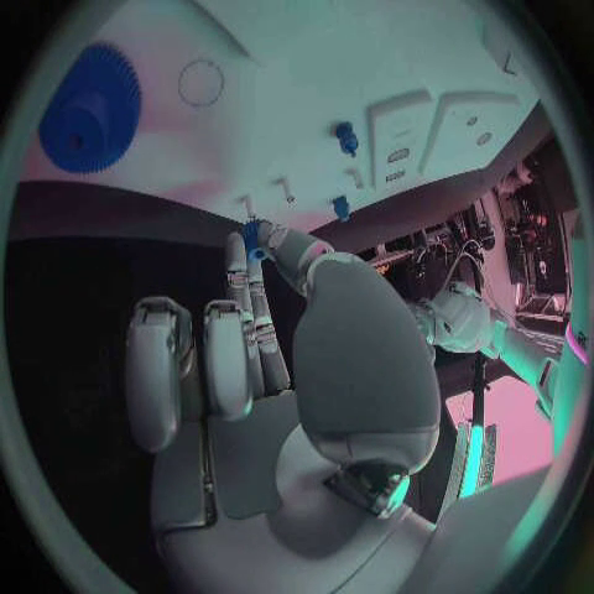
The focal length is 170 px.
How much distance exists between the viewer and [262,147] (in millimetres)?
107

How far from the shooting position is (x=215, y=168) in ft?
0.360

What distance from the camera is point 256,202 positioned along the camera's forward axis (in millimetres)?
173

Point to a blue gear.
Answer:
(89, 108)

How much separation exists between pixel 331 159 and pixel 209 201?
12.2cm

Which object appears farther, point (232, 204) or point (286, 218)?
point (286, 218)

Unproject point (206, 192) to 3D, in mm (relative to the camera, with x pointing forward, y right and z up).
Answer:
(131, -80, 77)

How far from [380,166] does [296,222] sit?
0.141m

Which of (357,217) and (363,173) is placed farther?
(357,217)

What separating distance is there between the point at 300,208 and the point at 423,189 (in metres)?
0.224

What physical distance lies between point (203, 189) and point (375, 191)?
219 mm

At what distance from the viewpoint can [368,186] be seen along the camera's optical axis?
189 millimetres

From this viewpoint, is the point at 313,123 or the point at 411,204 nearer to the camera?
the point at 313,123

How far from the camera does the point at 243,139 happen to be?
0.094m

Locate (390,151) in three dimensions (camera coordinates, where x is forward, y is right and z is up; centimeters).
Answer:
(12.0, 9.4, 11.2)

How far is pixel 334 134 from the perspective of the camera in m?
0.106

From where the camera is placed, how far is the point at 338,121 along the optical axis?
0.313ft

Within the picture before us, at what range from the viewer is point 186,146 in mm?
80
